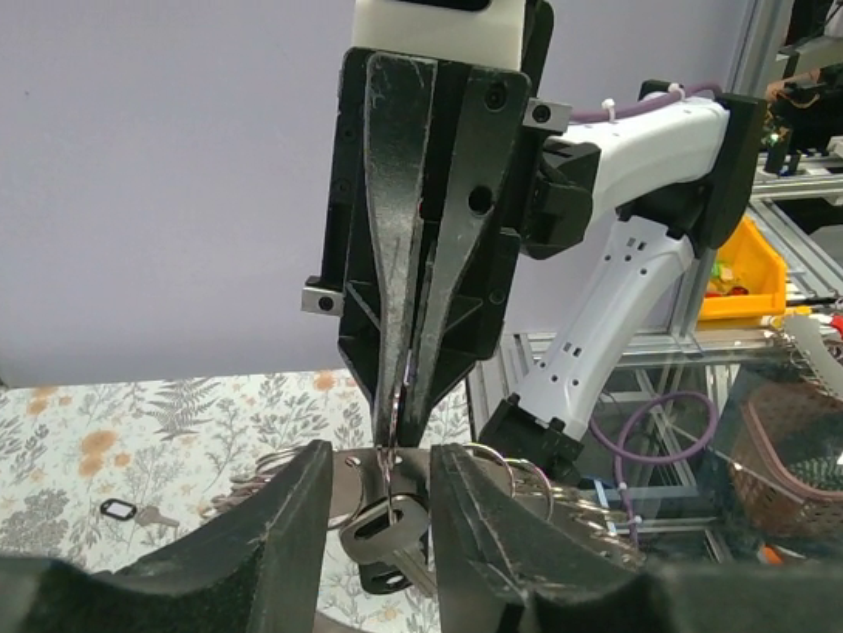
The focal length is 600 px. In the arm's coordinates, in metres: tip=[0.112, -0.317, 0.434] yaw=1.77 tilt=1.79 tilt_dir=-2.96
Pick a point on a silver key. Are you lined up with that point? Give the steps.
Silver key: at (393, 545)
Where the gripper would land if lowered vertically: (381, 490)
Gap right in the image ≈ 0.002 m
Gap up in the image ≈ -0.009 m
Image right, in the arm's axes = (cos(yaw), sin(yaw)) = (cos(1.77), sin(1.77)) = (-0.198, 0.980)
Image up, in the arm's axes = (-sin(yaw), cos(yaw)) = (-0.980, -0.198)
Move = gap right * image right + gap up * image up = 0.002 * (-0.198, 0.980) + (-0.009) * (-0.980, -0.198) = (0.008, 0.004) m
New position = tip + move = (0.112, -0.317) + (0.008, 0.004) = (0.120, -0.313) m
Length of the move = sqrt(0.008^2 + 0.004^2) = 0.009 m
Lined up (within 0.02 m)? 0.009 < 0.02, so yes
